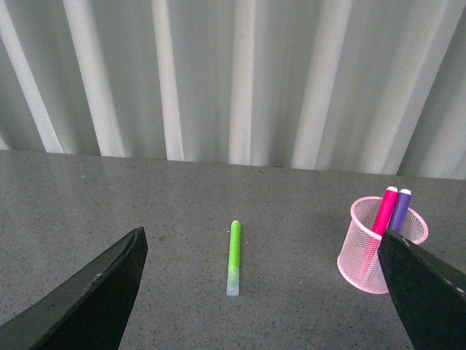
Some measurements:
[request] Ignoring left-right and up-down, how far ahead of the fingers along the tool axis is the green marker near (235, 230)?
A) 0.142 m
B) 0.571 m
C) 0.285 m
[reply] C
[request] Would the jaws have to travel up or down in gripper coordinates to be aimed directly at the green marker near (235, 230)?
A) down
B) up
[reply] A
